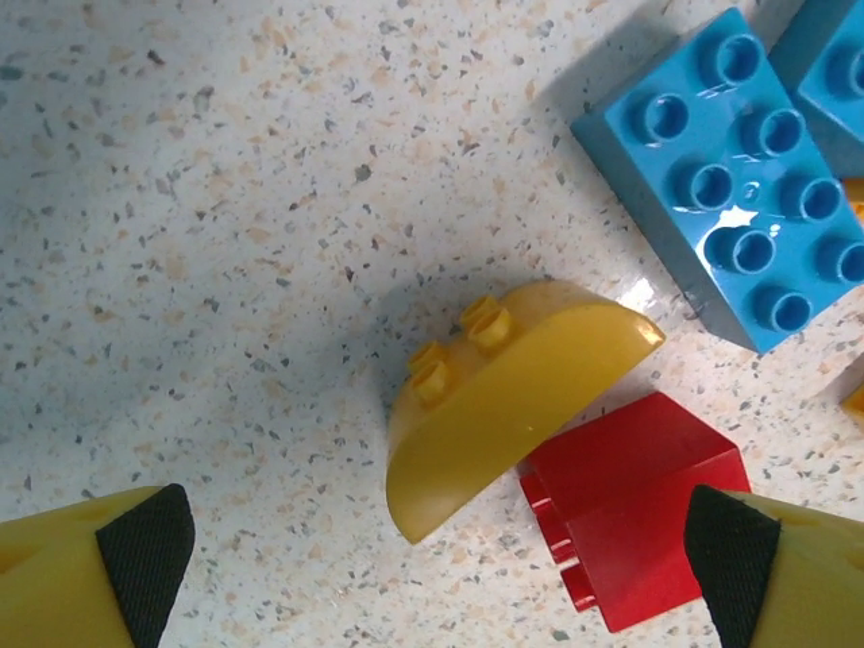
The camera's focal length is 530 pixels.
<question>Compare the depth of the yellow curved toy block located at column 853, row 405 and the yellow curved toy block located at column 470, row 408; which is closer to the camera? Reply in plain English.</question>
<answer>The yellow curved toy block located at column 470, row 408 is the nearer one.</answer>
